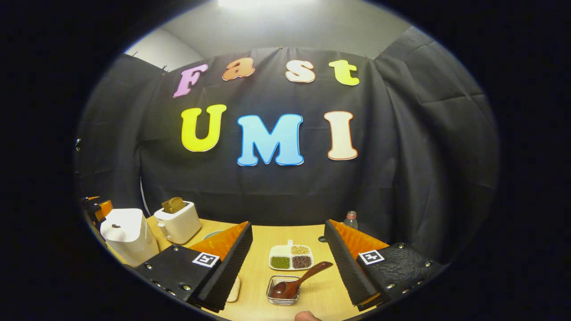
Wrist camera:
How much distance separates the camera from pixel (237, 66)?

0.709 meters.

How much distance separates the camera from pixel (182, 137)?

0.699 meters.

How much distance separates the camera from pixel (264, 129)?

0.709 meters.

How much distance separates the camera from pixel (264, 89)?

0.708 meters.

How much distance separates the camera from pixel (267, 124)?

0.711 meters.

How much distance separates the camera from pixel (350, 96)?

0.709 meters.

